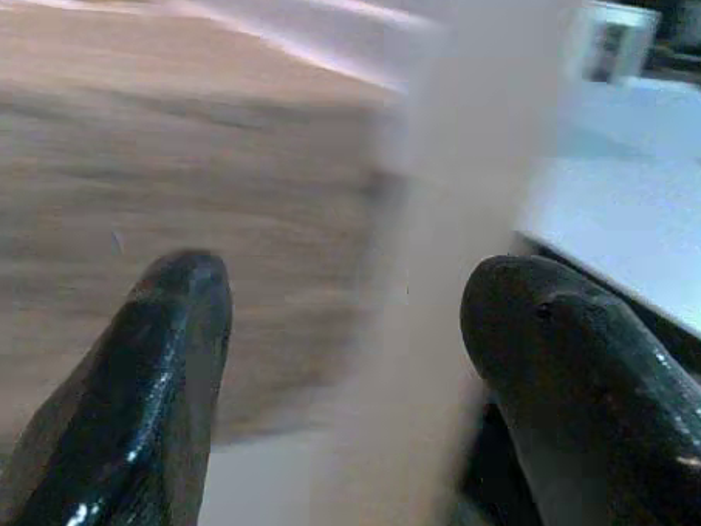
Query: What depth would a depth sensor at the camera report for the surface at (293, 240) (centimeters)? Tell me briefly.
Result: Along the camera's viewing axis, the surface at (293, 240) is 28.8 centimeters out.
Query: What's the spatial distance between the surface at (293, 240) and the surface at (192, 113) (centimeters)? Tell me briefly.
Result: Measured in 3D, the distance from the surface at (293, 240) to the surface at (192, 113) is 7.8 centimeters.
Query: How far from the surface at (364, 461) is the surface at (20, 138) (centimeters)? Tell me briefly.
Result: The surface at (364, 461) lies at a distance from the surface at (20, 138) of about 29.3 centimeters.
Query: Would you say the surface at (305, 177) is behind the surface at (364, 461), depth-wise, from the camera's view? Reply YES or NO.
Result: NO.
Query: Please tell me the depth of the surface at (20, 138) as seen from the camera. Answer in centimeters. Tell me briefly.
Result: From the viewpoint of this photo, the surface at (20, 138) is 21.0 centimeters away.
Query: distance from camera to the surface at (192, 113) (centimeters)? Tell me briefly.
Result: Seen from the camera, the surface at (192, 113) lies at a depth of 23.7 centimeters.
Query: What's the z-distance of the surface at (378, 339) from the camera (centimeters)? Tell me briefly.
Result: From the lens, the surface at (378, 339) is about 35.5 centimeters away.
